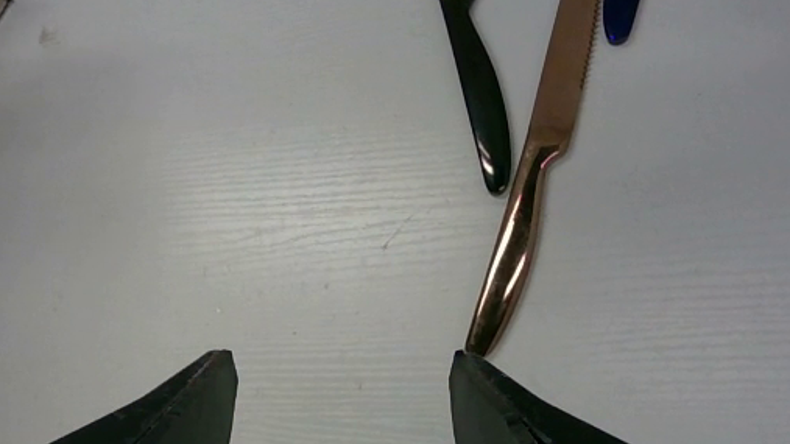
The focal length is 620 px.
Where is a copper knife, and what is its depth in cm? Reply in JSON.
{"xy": [564, 72], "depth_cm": 27.7}
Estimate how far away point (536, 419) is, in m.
0.10
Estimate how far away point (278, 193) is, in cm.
32.2
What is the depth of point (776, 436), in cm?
23.5
